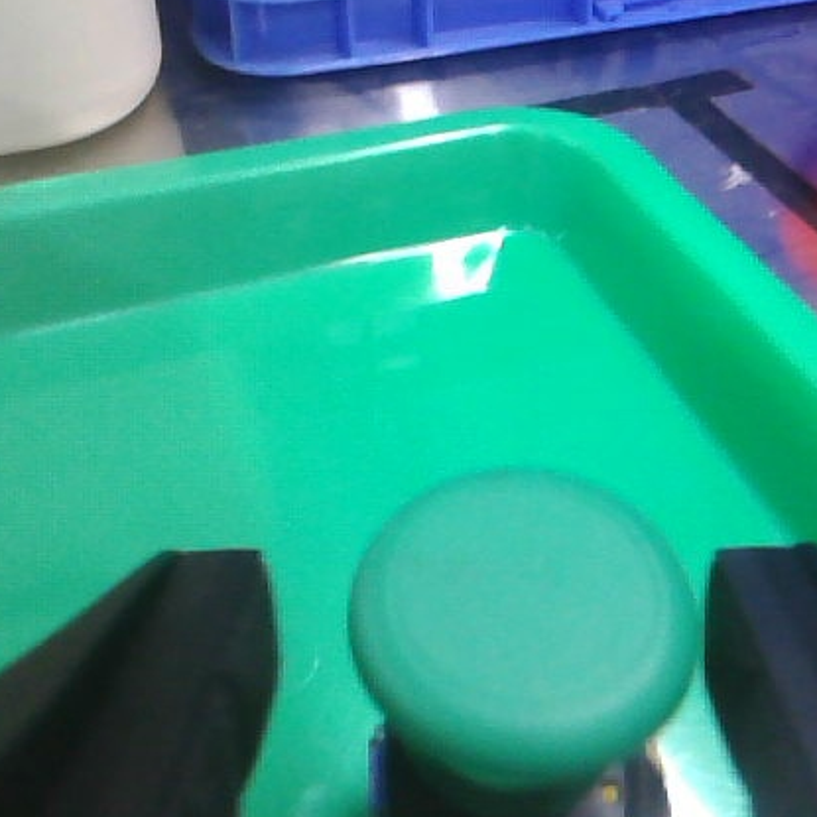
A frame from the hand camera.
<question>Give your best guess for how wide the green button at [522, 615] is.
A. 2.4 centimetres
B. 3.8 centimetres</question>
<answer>B</answer>
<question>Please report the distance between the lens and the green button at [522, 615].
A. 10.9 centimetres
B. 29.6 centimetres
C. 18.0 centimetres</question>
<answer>A</answer>
